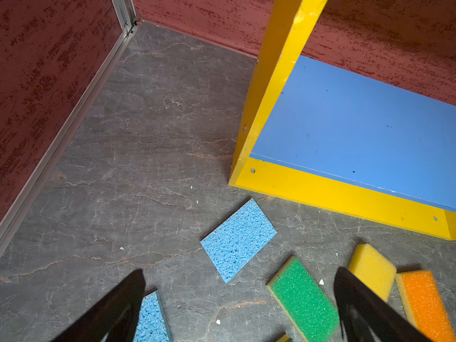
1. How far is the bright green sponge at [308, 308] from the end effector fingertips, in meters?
0.294 meters
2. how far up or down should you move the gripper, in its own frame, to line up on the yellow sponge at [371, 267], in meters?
down 0.220 meters
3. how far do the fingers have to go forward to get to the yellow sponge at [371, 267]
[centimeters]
17.5 centimeters
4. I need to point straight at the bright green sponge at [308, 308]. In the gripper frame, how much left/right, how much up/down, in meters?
right 0.113 meters and down 0.242 meters
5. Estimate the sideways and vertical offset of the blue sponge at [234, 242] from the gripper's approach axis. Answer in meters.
left 0.008 meters and down 0.170 meters
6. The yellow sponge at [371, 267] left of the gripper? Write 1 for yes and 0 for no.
0
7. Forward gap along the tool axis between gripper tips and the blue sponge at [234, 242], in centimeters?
18.3 centimeters
